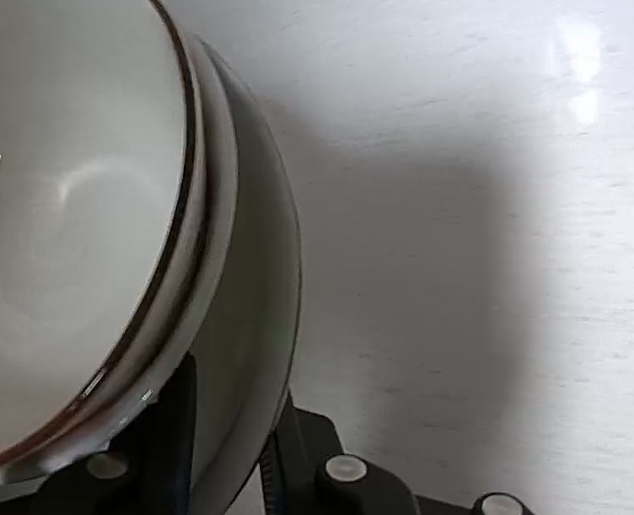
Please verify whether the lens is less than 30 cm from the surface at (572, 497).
Yes
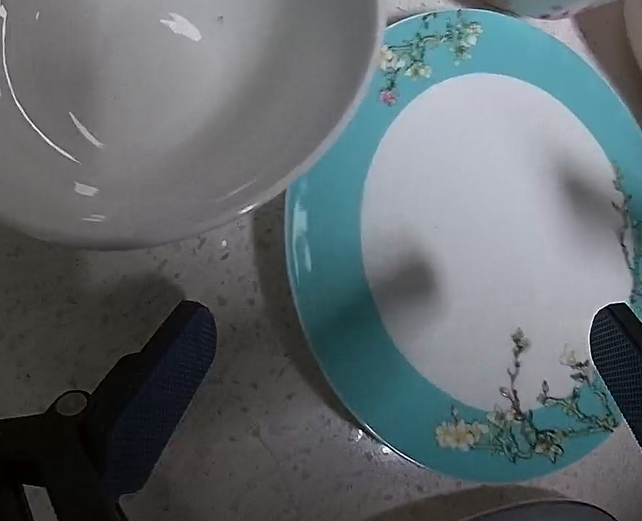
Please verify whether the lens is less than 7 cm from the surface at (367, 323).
No
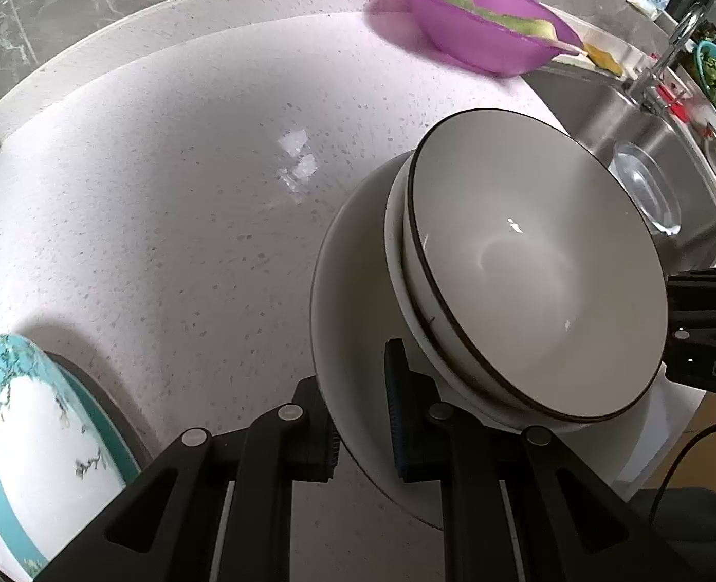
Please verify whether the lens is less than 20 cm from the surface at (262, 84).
No
